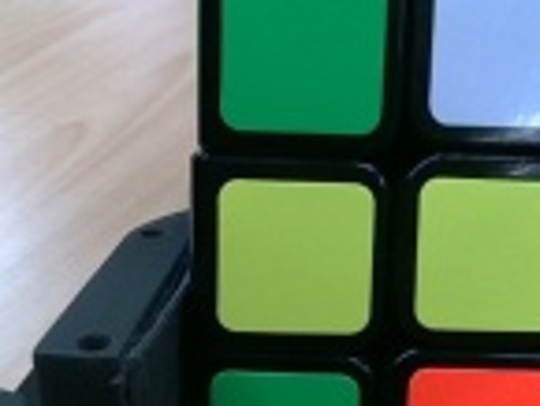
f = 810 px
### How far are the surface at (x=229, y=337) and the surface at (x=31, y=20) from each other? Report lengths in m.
~0.282 metres

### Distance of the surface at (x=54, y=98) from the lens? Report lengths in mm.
~292 millimetres

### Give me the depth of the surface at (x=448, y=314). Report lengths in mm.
~81 millimetres

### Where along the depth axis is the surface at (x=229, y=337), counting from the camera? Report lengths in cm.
~8.5 centimetres

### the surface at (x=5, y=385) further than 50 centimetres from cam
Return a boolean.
false

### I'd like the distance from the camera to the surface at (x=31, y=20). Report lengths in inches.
~13.3 inches

